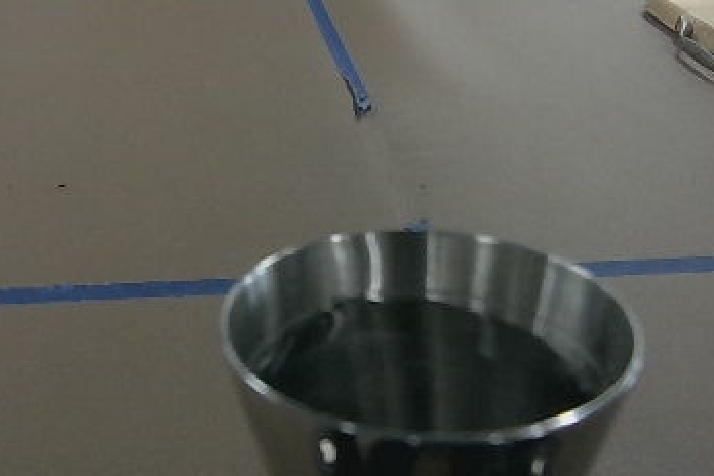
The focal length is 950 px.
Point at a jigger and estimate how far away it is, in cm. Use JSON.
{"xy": [431, 380], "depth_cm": 19.9}
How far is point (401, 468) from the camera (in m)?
0.155
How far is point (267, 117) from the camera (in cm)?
48.5
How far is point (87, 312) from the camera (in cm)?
32.4
